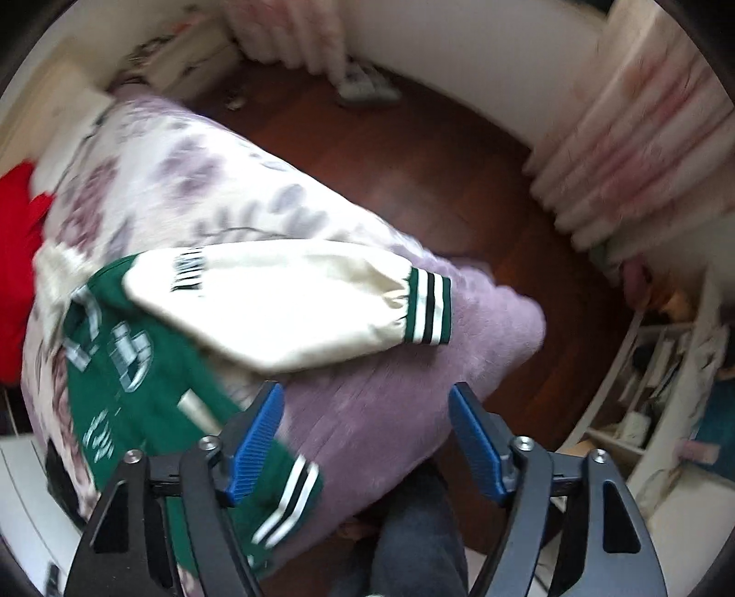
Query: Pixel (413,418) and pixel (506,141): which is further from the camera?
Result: pixel (506,141)
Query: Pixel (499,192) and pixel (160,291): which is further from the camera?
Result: pixel (499,192)
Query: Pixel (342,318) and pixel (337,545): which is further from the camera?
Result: pixel (337,545)
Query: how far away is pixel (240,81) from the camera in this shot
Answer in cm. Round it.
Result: ~101 centimeters
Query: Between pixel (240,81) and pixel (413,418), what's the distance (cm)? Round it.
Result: ~162 centimeters
